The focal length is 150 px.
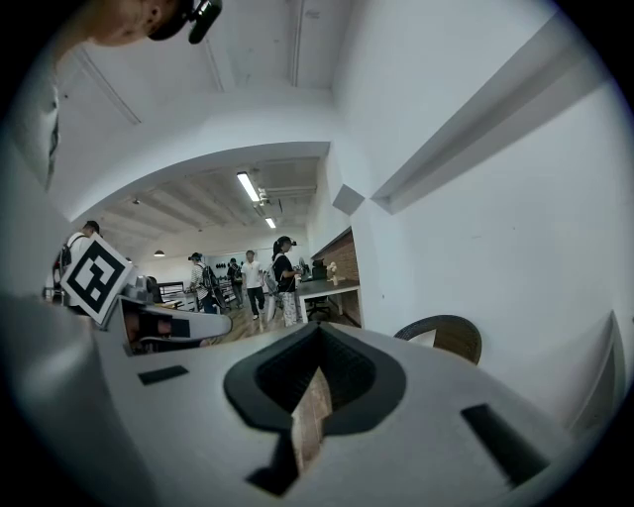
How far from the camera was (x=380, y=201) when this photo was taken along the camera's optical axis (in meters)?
1.068

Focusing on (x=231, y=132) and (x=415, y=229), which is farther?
(x=231, y=132)

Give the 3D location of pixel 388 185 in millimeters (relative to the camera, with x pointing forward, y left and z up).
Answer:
(875, -460, 425)

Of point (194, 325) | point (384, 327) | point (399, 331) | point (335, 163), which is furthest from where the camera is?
point (335, 163)

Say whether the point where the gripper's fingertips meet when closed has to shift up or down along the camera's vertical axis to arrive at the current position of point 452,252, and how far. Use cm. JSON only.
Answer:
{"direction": "up", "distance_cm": 4.8}

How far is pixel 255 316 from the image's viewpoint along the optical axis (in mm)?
3228

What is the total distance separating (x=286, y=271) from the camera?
6.525ft

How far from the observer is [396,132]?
622mm

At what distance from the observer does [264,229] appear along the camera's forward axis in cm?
545.9

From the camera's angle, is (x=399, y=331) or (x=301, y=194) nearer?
(x=399, y=331)

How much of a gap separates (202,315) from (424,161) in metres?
0.989

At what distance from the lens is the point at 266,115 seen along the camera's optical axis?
1152 mm

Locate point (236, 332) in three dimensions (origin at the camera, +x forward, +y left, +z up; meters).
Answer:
(2.364, 1.508, -1.502)

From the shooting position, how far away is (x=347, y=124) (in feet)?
3.781

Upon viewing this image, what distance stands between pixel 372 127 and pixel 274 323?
321.8cm

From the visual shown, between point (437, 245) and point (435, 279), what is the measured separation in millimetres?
199

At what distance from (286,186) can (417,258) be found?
11.266 ft

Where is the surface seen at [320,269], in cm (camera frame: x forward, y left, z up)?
(310.5, -5.1, -39.6)

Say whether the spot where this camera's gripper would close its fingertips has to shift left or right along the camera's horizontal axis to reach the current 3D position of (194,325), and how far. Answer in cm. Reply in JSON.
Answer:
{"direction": "left", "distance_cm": 11.6}

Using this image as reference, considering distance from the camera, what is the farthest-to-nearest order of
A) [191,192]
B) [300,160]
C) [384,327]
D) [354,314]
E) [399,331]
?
[191,192] > [300,160] > [354,314] > [384,327] > [399,331]

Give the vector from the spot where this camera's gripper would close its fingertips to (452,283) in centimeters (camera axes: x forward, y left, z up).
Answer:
(49.7, -69.1, -11.4)

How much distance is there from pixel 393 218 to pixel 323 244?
228.5 cm

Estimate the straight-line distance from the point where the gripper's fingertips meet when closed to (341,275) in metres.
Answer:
2.633

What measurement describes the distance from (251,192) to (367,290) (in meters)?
3.156

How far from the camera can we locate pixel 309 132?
1.180 metres

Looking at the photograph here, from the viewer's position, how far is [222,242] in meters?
5.123

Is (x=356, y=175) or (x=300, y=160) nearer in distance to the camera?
(x=356, y=175)
